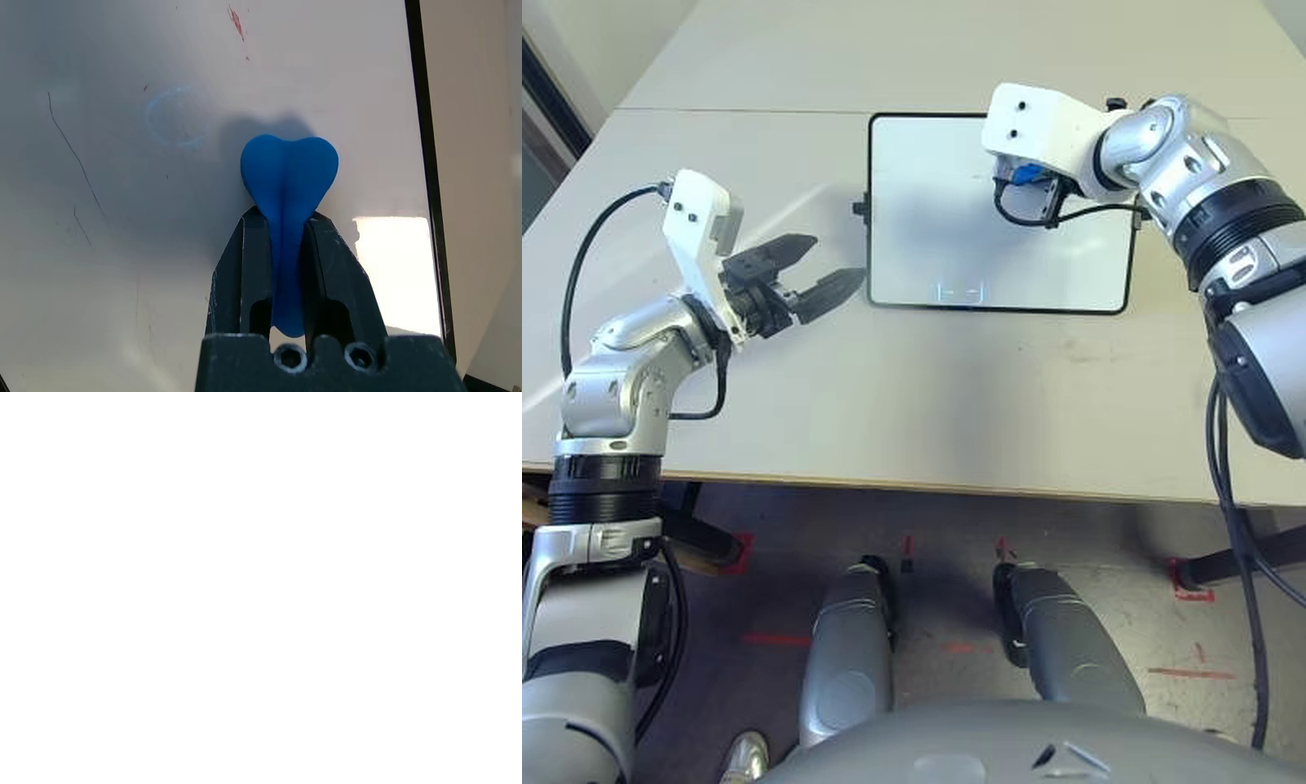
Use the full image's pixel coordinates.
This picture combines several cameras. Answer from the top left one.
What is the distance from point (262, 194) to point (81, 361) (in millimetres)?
103

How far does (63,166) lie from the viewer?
113mm

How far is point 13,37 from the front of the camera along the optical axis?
0.099 m

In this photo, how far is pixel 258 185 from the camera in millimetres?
108

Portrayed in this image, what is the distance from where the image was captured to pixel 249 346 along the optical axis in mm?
62

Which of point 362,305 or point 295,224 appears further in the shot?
point 295,224

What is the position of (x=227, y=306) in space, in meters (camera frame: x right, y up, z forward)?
(-0.007, -0.026, 0.077)

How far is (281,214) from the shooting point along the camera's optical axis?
10.9 centimetres

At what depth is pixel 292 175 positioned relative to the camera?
0.109m

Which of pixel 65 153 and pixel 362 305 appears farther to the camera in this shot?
pixel 65 153

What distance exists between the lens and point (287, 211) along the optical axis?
10.9cm

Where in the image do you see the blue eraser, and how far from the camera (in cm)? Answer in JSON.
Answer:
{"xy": [285, 184], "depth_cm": 10.9}

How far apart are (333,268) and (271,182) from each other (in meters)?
0.036

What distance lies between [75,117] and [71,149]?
1.1cm

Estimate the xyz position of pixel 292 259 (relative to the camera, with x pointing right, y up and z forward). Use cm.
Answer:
(1.2, -2.2, 10.9)

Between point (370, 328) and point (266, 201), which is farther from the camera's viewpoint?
point (266, 201)

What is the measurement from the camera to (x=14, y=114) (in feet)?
0.346

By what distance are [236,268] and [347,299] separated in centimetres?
3.0
